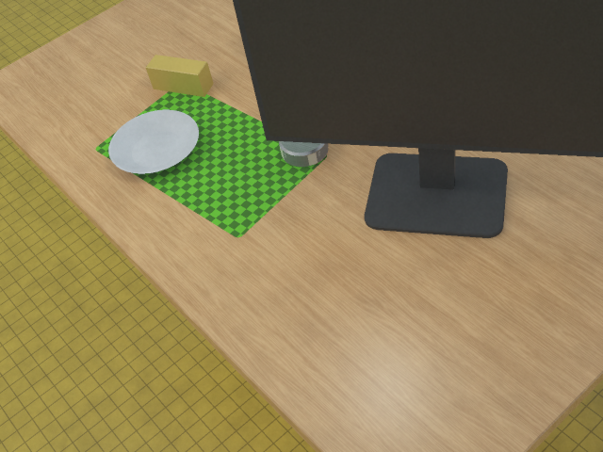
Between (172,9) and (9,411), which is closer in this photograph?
(172,9)

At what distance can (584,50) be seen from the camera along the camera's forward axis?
101.5 cm

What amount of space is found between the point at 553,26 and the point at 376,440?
1.901ft

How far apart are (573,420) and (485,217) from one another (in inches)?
30.69

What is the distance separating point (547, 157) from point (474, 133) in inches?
8.43

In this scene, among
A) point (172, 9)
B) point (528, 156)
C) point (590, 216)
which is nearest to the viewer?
point (590, 216)

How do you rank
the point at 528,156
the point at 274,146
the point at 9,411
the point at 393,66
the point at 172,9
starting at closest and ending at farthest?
1. the point at 393,66
2. the point at 528,156
3. the point at 274,146
4. the point at 172,9
5. the point at 9,411

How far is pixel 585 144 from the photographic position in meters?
1.13

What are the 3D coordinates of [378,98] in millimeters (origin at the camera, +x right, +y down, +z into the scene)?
(113, -188, 1153)

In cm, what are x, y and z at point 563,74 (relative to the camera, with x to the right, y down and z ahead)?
(35.1, -20.2, 105.1)

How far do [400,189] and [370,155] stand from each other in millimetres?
108

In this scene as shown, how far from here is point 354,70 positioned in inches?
44.18

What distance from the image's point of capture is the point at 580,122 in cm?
110.6

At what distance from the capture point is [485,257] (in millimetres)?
1195

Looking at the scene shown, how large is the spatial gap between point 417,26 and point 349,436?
0.55m

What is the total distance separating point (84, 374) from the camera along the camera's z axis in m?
2.05

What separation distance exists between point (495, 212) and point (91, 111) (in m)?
0.82

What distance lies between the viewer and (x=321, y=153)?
1.37 metres

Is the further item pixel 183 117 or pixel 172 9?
pixel 172 9

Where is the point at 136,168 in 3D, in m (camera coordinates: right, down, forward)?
(-0.300, -0.105, 1.423)

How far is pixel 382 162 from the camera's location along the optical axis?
1344 millimetres

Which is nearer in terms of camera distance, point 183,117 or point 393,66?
point 393,66

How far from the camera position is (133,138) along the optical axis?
4.856 feet
